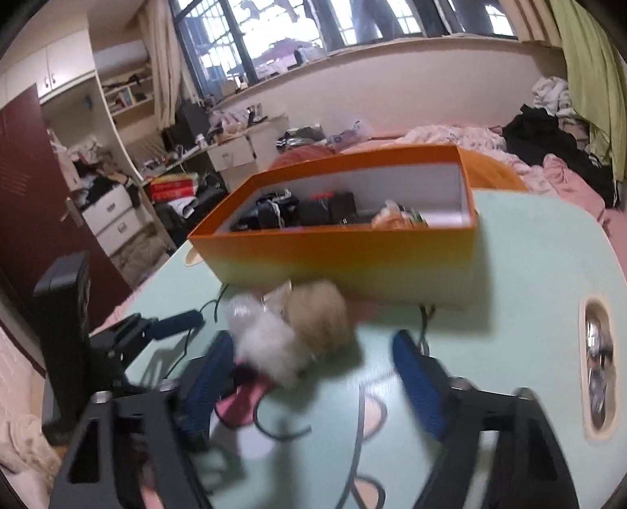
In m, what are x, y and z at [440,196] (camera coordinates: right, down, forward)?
(0.122, -0.057, 0.215)

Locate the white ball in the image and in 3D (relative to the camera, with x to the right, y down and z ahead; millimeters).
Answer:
(268,345), at (-25, 50, 130)

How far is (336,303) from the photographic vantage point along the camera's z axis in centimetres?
14.2

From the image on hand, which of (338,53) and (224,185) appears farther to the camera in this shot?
(224,185)

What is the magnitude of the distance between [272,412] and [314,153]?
1.090m

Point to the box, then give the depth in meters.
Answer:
[345,259], 0.151 meters

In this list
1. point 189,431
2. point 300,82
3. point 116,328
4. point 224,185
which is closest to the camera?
point 189,431

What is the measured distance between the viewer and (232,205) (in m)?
0.281

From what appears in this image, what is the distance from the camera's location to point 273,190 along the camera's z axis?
0.985 feet

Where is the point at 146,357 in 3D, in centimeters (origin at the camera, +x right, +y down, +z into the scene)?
(-18.3, 11.0, 21.3)

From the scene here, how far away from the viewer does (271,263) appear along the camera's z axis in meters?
0.186

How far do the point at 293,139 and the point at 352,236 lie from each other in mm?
1519

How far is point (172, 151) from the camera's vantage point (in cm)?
183.9

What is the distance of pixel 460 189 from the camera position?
20.0cm

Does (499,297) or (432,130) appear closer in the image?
(499,297)

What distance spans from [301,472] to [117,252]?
1.912 meters

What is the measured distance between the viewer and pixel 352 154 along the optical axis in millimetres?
234

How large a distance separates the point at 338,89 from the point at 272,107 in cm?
50.4

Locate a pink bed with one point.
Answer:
(577,186)

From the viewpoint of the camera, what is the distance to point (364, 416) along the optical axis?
117 mm
